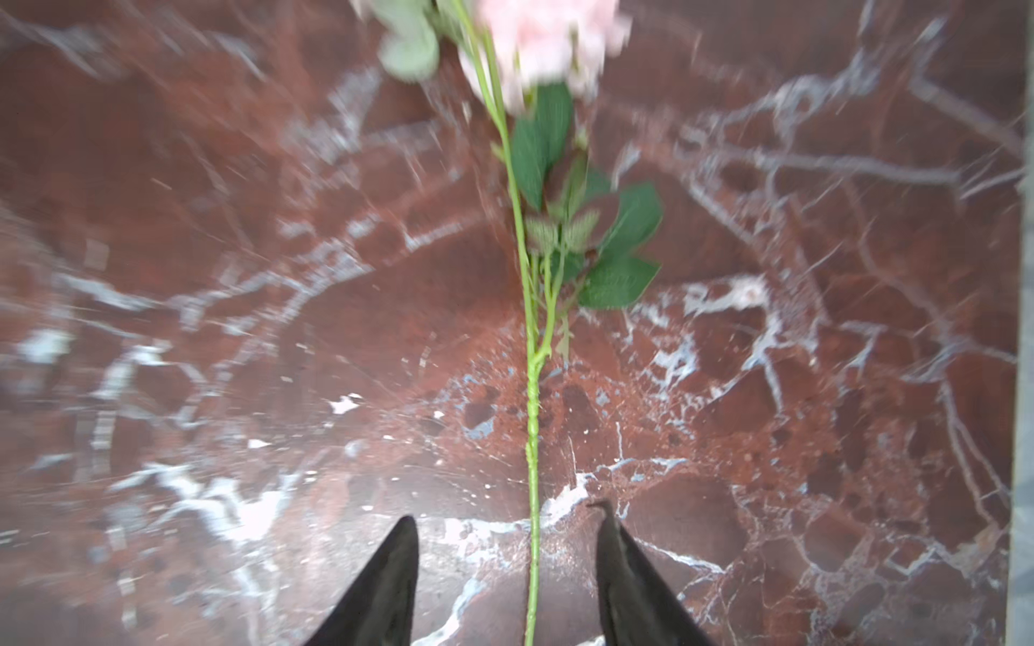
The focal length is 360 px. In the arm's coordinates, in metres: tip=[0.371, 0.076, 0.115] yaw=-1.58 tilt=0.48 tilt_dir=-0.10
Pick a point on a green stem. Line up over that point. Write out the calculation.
Green stem: pixel (531, 448)
Going straight down, the gripper lands at: (497, 423)
Error right in the picture ≈ 0.019 m
Error up in the picture ≈ -0.013 m
Picture right, in the arm's axes = (cos(yaw), sin(yaw)) = (cos(-1.58), sin(-1.58)) = (-0.009, -1.000)
Picture up, in the arm's axes = (-sin(yaw), cos(yaw)) = (1.000, -0.009)
Move = error right × picture right + error up × picture up = 0.019 × (-0.009, -1.000) + (-0.013) × (1.000, -0.009) = (-0.013, -0.019) m
New position = tip + move = (0.371, 0.076) + (-0.013, -0.019) = (0.358, 0.057) m
Distance to move = √((-0.013)² + (-0.019)²) = 0.023 m
Lined up before moving (within 0.02 m)? 0.023 ≥ 0.02, so no
